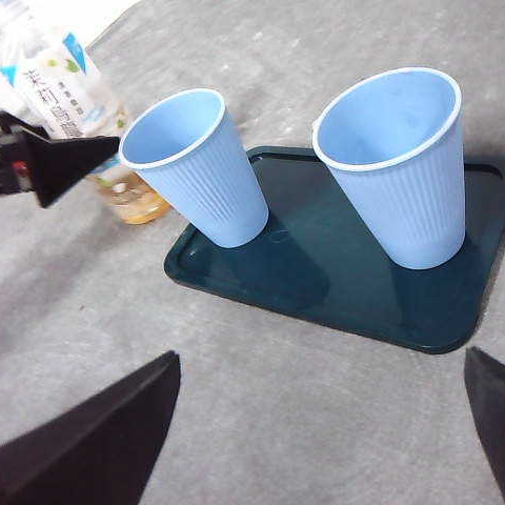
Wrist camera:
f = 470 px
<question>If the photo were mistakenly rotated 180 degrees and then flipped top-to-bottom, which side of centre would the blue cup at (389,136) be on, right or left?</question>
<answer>Left.</answer>
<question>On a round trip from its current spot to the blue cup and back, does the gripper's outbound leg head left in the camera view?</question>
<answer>No.</answer>
